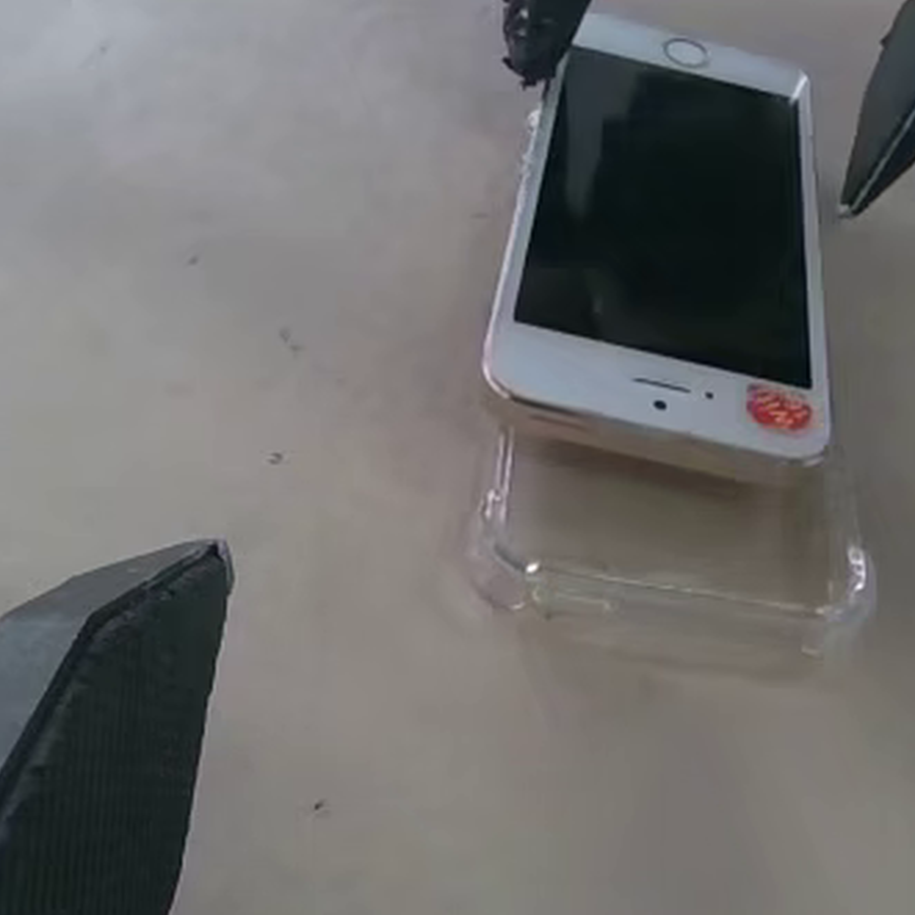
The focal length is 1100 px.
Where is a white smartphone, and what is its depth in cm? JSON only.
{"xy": [659, 333], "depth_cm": 17.7}
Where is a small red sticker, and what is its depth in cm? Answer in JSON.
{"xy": [775, 407], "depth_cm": 17.2}
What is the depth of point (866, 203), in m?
0.23
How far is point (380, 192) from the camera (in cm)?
21.2
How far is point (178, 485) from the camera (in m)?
0.16
